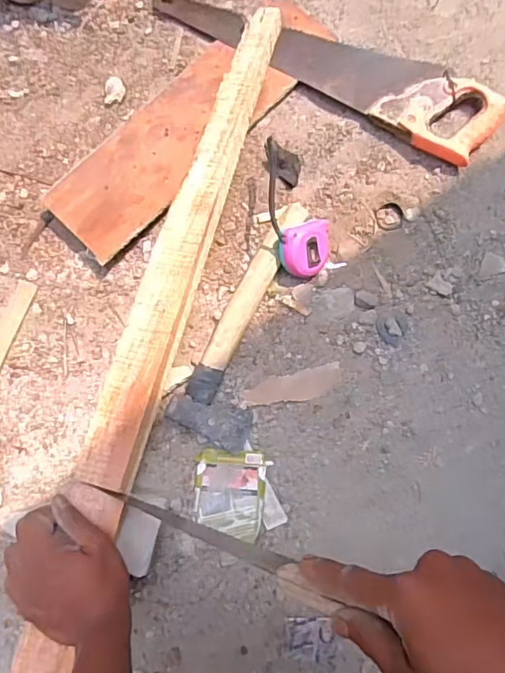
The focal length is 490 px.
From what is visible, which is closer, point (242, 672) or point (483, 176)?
point (242, 672)

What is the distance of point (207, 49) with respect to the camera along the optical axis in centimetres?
70.9

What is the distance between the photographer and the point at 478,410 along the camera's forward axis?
0.607 meters

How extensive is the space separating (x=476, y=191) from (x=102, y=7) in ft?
1.951

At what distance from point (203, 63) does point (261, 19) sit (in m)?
0.095

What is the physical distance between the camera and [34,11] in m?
0.729

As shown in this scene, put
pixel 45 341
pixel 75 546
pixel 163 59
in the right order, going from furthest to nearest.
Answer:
1. pixel 163 59
2. pixel 45 341
3. pixel 75 546

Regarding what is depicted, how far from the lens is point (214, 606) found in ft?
1.865

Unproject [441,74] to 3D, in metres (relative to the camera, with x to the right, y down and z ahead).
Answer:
(0.265, -0.367, 0.693)

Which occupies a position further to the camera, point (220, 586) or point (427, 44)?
point (427, 44)

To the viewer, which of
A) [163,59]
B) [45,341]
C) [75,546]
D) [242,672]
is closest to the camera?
[75,546]

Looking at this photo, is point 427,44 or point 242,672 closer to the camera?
point 242,672

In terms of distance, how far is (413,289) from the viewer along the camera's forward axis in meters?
0.649

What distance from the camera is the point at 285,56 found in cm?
69.9

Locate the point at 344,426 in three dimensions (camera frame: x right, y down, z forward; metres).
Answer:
(0.116, 0.113, 0.613)

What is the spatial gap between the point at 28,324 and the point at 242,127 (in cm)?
37.7

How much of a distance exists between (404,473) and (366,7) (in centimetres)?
66.3

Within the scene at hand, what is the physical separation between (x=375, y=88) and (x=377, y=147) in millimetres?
85

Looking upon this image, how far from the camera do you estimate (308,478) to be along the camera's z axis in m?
0.602

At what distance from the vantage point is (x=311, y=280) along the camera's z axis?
65.0 cm

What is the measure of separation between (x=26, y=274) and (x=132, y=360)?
0.237 m

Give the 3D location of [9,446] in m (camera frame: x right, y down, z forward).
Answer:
(-0.302, 0.137, 0.616)

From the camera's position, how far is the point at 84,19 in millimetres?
724
